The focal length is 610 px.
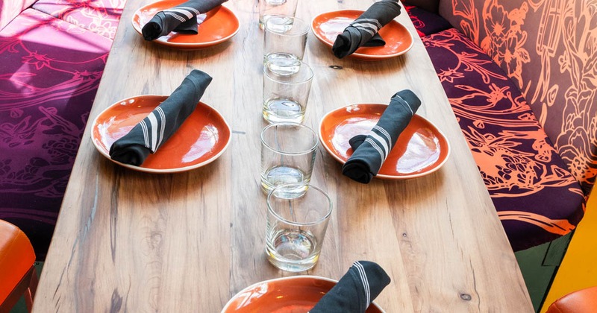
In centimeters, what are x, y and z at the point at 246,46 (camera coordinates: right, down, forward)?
(-13, -27, 151)

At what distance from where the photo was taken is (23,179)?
148cm

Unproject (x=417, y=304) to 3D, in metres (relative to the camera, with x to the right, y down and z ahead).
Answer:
(0.17, 0.21, 0.86)

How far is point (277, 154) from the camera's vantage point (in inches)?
38.9

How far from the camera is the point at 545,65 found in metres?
1.83

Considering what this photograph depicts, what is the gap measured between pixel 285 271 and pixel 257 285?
77mm

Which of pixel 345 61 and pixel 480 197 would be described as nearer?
pixel 480 197

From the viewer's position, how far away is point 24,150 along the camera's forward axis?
156 cm

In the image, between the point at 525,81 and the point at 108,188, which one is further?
the point at 525,81

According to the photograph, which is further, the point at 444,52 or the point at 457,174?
the point at 444,52

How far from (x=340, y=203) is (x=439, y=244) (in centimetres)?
18

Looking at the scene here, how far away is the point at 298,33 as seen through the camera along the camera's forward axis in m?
1.49

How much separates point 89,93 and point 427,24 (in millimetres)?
1304

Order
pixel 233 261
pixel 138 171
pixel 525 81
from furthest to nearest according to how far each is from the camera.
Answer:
pixel 525 81
pixel 138 171
pixel 233 261

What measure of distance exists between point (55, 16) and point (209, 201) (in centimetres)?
148

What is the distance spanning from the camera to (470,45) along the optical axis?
7.45 ft

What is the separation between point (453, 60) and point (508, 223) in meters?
0.81

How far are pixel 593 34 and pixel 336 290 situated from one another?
1.21m

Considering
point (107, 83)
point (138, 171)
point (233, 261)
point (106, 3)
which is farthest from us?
point (106, 3)

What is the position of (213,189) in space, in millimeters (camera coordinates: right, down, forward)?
(-144, 57, 1038)

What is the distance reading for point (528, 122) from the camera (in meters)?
1.86

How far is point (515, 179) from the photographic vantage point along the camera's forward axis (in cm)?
164

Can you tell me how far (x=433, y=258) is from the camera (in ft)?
3.08
